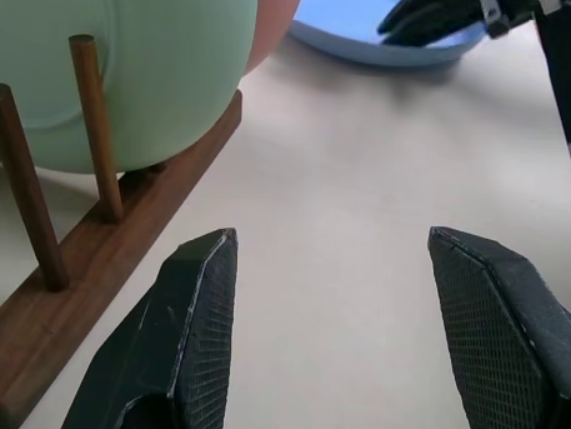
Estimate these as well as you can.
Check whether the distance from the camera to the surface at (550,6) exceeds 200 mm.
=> Yes
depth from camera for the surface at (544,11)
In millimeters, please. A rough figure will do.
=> Approximately 322 mm
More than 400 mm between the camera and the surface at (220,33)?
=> No
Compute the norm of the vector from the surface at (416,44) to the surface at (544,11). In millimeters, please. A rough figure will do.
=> Approximately 95 mm
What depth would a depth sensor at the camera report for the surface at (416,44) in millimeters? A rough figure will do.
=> Approximately 389 mm
